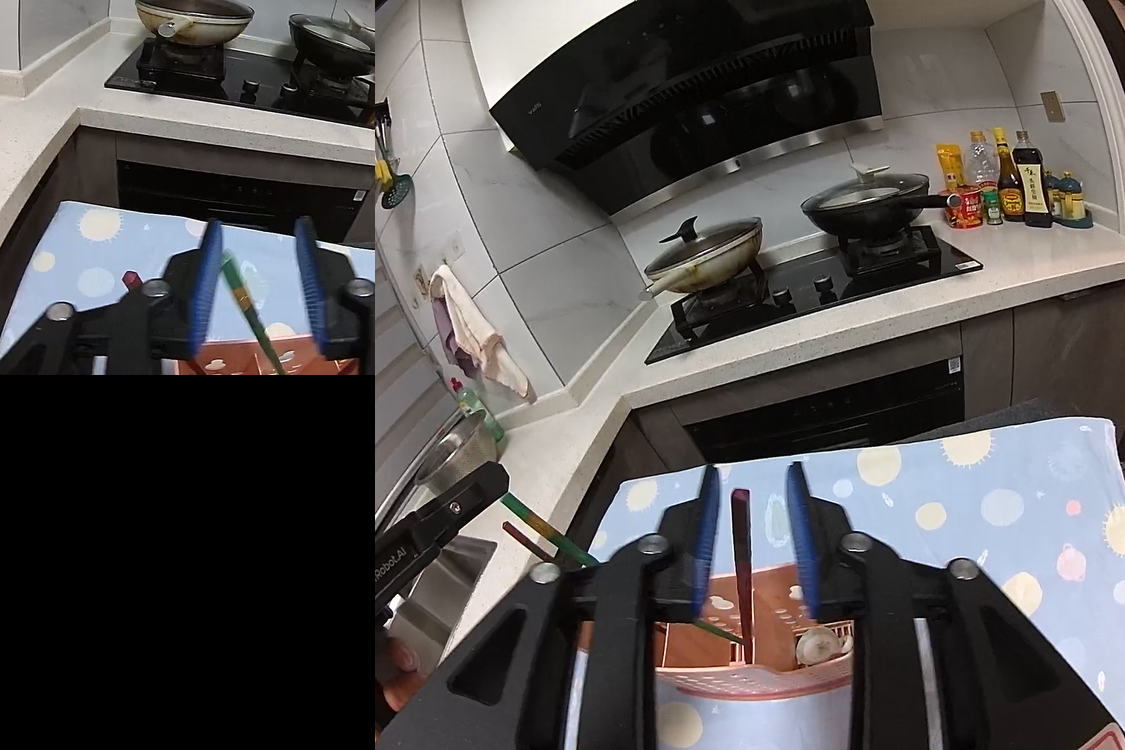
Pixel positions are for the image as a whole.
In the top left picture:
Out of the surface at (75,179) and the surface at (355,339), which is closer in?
The surface at (355,339)
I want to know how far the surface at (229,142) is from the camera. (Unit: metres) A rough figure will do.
0.63m
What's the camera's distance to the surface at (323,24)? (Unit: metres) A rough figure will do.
0.74m
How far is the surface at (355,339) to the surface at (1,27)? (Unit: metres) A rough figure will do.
0.72m
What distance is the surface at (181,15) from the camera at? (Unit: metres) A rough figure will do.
0.66m
